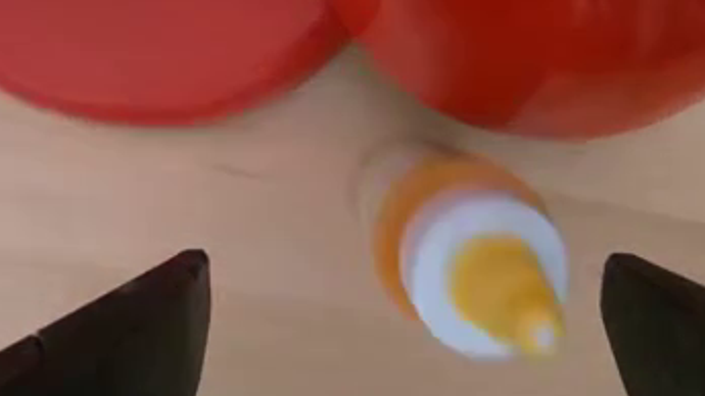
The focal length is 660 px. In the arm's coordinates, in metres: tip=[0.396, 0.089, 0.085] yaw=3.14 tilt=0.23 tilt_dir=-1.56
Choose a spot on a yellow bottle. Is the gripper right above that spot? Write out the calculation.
Yellow bottle: pixel (468, 250)
Spot straight below the gripper: (418, 279)
Offset right in the picture ~ 0.007 m
Offset up in the picture ~ 0.006 m
Picture right, in the arm's axes = (cos(yaw), sin(yaw)) = (cos(3.14), sin(3.14)) = (-1.000, 0.002)
Picture up, in the arm's axes = (-sin(yaw), cos(yaw)) = (-0.002, -1.000)
Move = offset right * picture right + offset up * picture up = 0.007 * (-1.000, 0.002) + 0.006 * (-0.002, -1.000) = (-0.007, -0.006) m
Target = tip + move = (0.396, 0.089) + (-0.007, -0.006) = (0.389, 0.083) m
Distance to move = sqrt((-0.007)**2 + (-0.006)**2) = 0.009 m
Lined up (within 0.02 m)? 0.009 < 0.02, so yes
